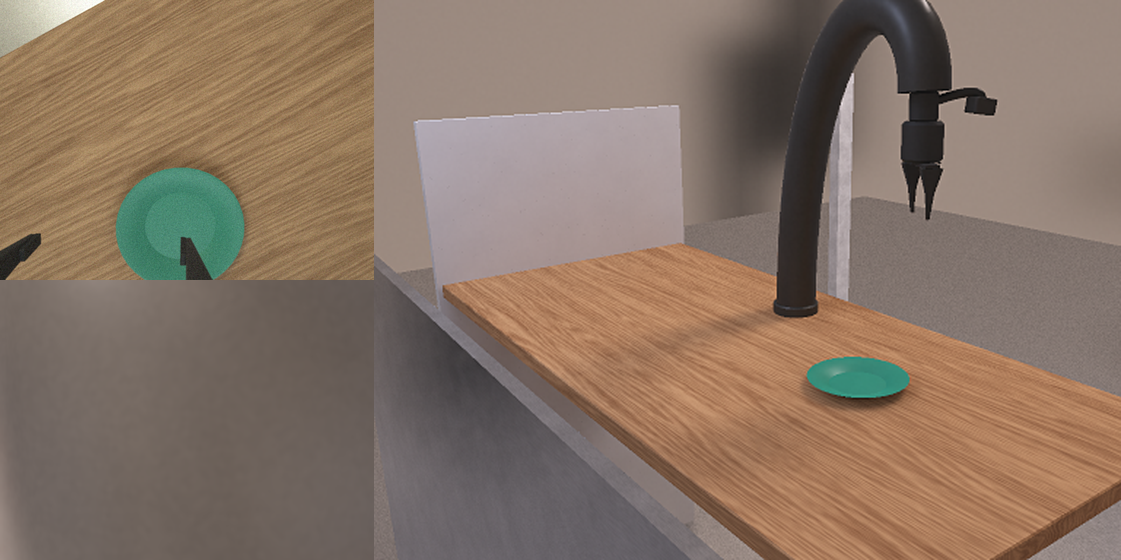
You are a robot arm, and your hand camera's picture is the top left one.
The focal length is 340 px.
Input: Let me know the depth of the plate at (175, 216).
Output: 42.0 centimetres.
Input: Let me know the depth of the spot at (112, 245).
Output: 42.6 centimetres.
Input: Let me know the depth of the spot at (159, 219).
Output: 41.9 centimetres.
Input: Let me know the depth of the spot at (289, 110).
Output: 41.0 centimetres.
